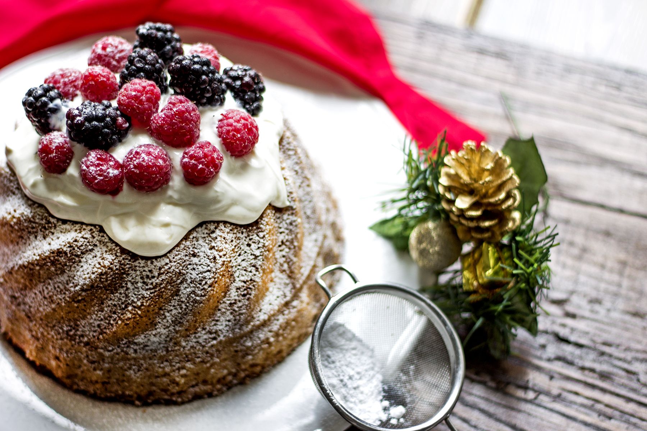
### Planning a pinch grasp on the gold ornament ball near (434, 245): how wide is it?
Somewhere near 0.024 metres.

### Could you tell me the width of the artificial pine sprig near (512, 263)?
It measures about 0.067 metres.

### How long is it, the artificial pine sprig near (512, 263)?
About 0.102 metres, I think.

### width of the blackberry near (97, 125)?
Roughly 0.018 metres.

